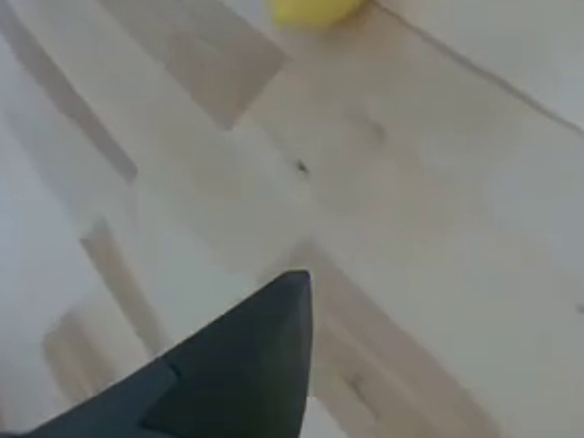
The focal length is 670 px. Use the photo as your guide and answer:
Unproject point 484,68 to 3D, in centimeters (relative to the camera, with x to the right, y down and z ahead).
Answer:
(7.6, -5.9, 25.4)

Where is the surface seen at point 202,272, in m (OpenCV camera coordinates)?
(-0.037, 0.022, 0.294)

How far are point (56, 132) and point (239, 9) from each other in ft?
0.411

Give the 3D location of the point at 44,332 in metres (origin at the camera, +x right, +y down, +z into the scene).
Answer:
(-0.113, 0.052, 0.335)

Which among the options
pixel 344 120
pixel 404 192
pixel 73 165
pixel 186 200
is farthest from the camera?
pixel 73 165

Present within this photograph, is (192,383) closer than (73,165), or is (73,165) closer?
(192,383)

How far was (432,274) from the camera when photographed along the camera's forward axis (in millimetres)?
236

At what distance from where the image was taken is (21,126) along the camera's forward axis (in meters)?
0.409

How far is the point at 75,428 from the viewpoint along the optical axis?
0.207 ft

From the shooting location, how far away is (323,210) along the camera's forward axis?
0.890ft

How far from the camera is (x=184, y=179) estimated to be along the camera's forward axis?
32.1 centimetres

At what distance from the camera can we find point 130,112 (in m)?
0.361

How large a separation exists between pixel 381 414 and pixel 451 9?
165 mm

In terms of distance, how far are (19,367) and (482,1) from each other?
266mm

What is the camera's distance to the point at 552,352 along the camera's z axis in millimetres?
205

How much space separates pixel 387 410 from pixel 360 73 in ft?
0.461

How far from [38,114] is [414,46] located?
0.767ft

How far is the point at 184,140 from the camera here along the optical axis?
33.1 centimetres

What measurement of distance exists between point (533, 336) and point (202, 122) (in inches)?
7.41

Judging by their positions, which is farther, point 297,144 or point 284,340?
point 297,144

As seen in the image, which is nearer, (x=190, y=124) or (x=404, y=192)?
(x=404, y=192)

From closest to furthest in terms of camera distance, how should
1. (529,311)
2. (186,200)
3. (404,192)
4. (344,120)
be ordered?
(529,311) < (404,192) < (344,120) < (186,200)

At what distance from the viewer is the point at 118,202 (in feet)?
1.116
